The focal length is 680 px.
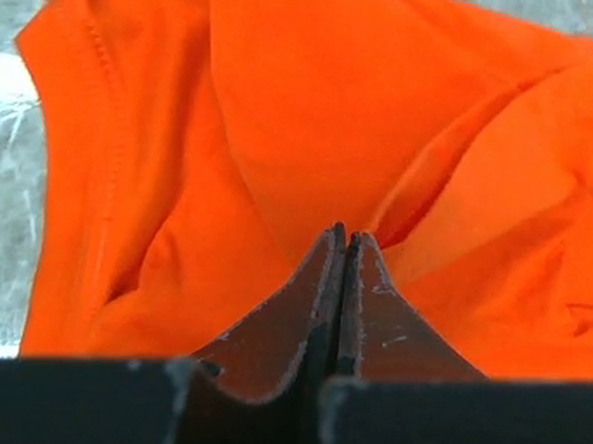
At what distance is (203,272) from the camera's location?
10.85 inches

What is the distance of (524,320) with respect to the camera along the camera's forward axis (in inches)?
12.08

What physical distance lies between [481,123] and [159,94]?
13.4cm

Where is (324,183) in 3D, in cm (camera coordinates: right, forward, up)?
(1.2, 27.8, 1.6)

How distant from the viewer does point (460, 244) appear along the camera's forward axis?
277mm

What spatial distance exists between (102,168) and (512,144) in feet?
0.547

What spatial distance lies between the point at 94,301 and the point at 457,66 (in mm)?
174

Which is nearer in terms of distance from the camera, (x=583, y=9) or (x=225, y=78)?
(x=225, y=78)

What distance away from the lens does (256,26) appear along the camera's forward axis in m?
0.258

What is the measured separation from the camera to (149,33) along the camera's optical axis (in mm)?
265

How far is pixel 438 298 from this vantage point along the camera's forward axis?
0.298 metres

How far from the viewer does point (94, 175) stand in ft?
0.874

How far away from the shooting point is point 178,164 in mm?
270

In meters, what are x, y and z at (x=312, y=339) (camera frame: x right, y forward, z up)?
(0.002, 0.088, -0.015)

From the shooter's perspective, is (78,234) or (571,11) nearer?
(78,234)

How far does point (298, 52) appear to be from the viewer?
0.266 metres

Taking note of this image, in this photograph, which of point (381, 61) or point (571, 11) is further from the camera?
point (571, 11)

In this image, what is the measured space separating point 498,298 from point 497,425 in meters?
0.286

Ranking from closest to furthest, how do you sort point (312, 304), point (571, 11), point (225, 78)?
point (312, 304) → point (225, 78) → point (571, 11)

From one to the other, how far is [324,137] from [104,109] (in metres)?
0.086

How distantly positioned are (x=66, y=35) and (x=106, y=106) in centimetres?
2.9

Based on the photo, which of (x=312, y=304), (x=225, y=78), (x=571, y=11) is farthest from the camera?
(x=571, y=11)

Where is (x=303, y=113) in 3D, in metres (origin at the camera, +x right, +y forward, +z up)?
(0.003, 0.272, 0.044)
